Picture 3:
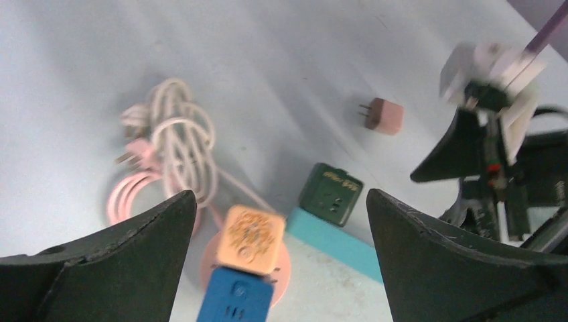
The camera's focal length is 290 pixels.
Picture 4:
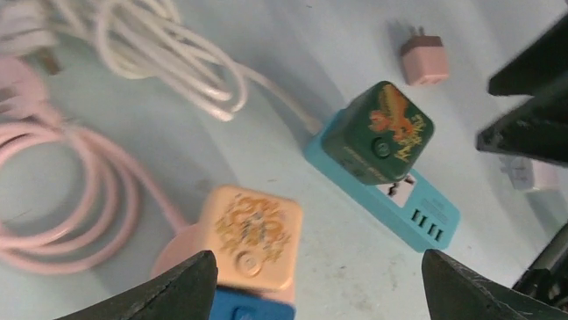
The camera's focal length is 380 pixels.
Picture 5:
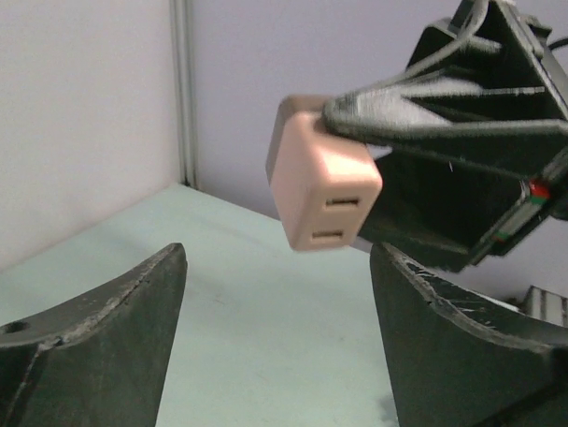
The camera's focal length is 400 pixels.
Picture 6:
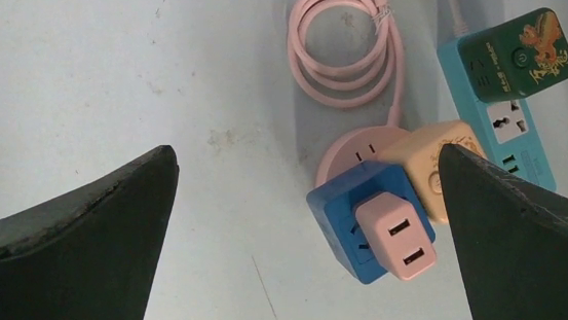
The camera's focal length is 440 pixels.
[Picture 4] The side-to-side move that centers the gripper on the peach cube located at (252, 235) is 3.9cm to the left.
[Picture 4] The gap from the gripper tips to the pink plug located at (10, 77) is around 22.6cm.
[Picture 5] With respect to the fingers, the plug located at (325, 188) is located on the right.
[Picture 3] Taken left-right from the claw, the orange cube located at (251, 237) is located 3.0cm to the left.
